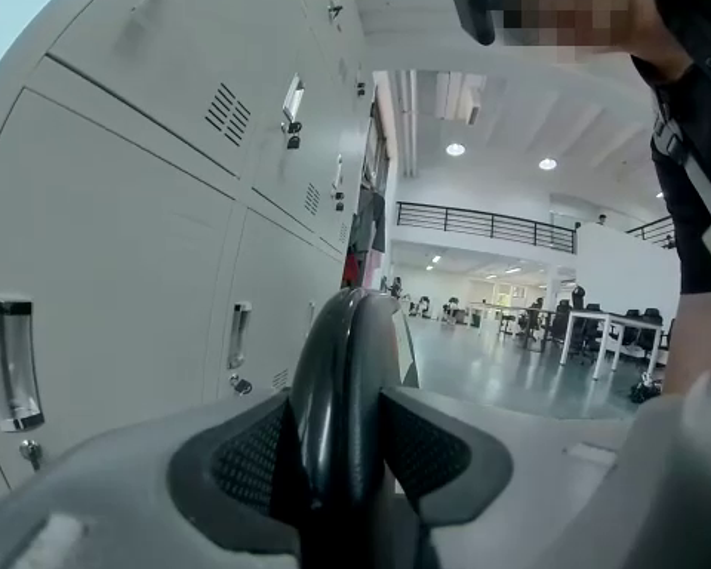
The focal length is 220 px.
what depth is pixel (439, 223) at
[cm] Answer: 669.4 cm.
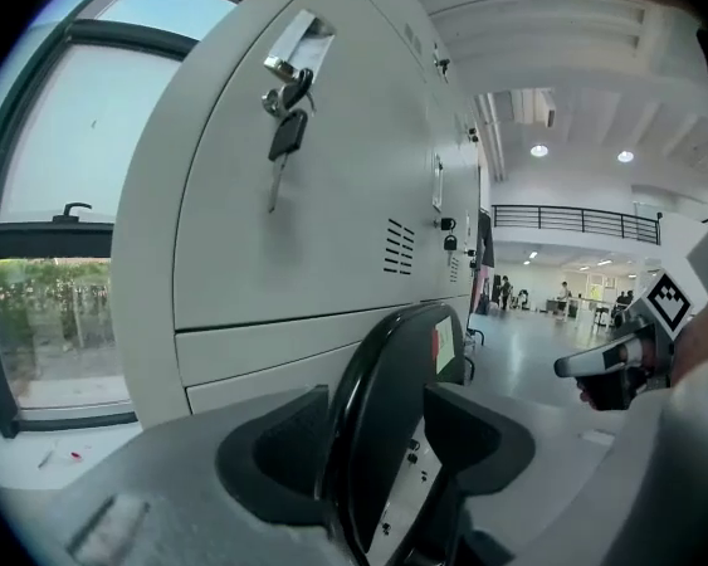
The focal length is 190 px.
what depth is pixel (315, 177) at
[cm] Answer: 12.3 cm.
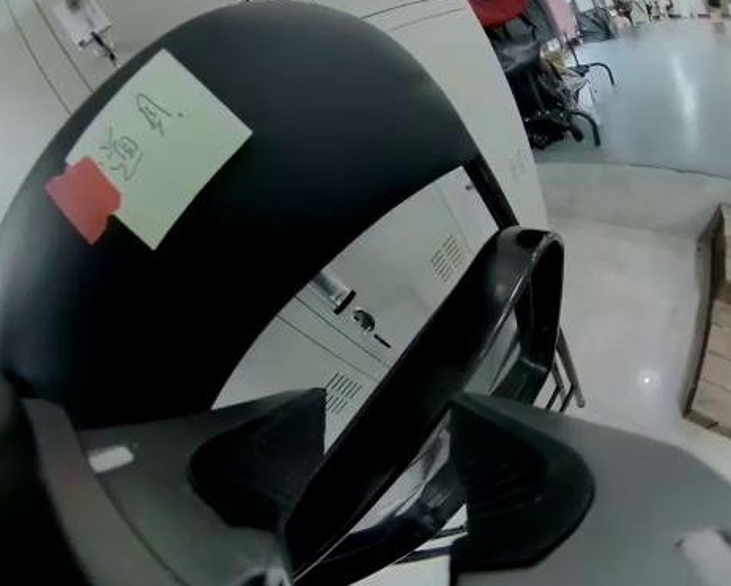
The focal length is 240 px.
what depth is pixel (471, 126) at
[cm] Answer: 32.8 cm.
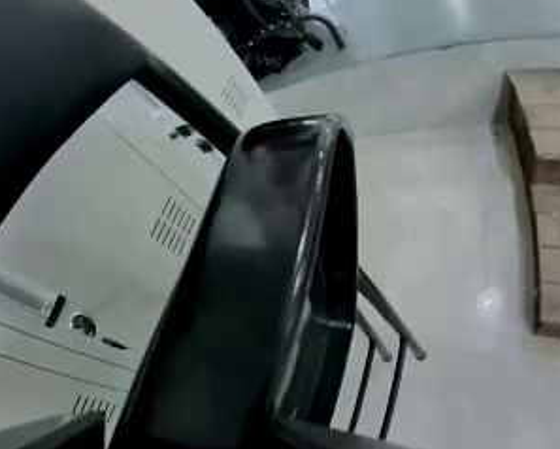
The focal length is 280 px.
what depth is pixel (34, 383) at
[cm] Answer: 19.1 cm.
